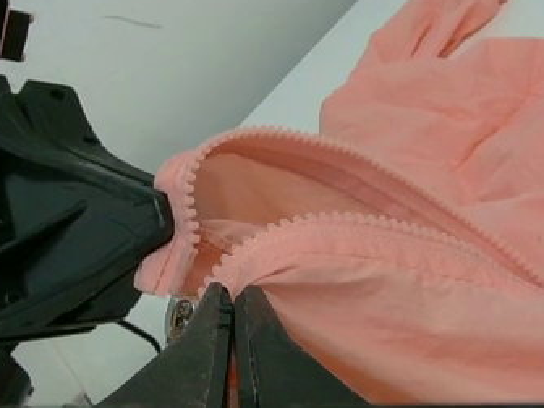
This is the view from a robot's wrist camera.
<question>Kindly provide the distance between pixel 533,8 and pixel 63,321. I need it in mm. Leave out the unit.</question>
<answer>528</answer>
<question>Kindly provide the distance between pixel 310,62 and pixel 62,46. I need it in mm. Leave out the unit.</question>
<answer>296</answer>
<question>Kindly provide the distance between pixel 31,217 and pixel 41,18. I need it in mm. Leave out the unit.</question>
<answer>583</answer>
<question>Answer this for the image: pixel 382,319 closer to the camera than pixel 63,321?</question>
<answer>Yes.</answer>
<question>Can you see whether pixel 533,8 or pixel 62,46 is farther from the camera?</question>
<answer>pixel 62,46</answer>
